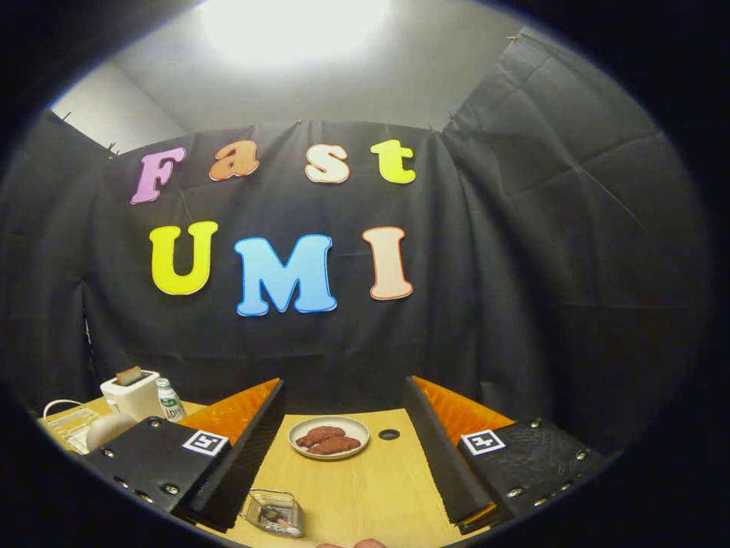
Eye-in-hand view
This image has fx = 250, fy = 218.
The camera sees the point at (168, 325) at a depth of 685 millimeters.
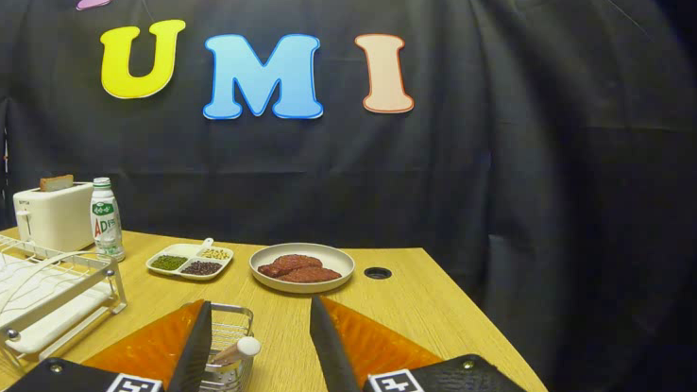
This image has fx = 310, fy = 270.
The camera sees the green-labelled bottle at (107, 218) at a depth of 460 millimeters.
